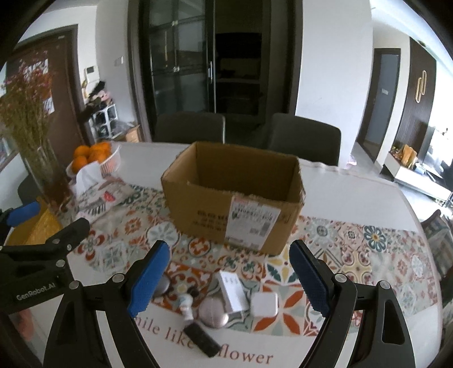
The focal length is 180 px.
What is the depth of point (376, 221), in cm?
39.1
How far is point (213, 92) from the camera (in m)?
1.382
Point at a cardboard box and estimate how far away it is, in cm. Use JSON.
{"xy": [224, 194], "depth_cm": 25.6}
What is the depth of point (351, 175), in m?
0.565
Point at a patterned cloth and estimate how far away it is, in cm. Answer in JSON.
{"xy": [370, 254], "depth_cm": 31.4}
